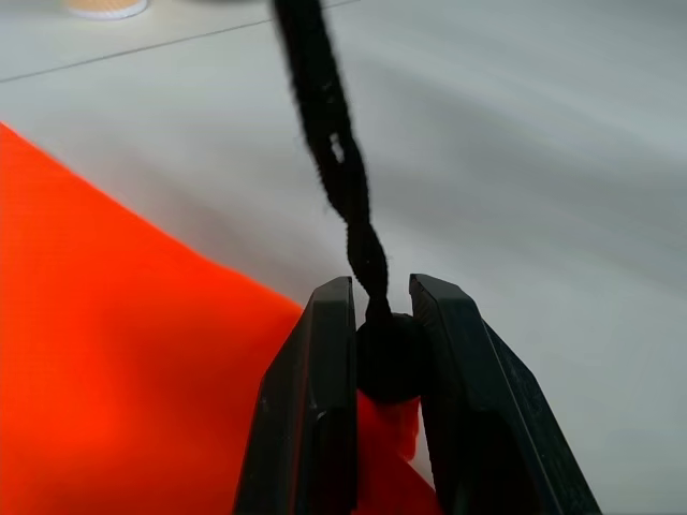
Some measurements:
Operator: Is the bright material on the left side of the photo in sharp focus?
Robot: No, it looks soft and lacks fine detail.
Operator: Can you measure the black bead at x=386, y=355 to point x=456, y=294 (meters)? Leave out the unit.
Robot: 0.018
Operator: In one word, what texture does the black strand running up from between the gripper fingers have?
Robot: Twisted
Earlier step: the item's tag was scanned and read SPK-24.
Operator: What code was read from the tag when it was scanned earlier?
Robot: The tag read SPK-24.
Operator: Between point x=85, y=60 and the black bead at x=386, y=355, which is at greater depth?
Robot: point x=85, y=60
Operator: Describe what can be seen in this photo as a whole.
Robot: Two black gripper fingers reach in from the bottom, with a small dark rounded piece between them at the end of a black cord. A bright orange sheet of what looks like fabric covers the lower left, lying on a pale surface. Part of a tan object with a white base shows at the top left.
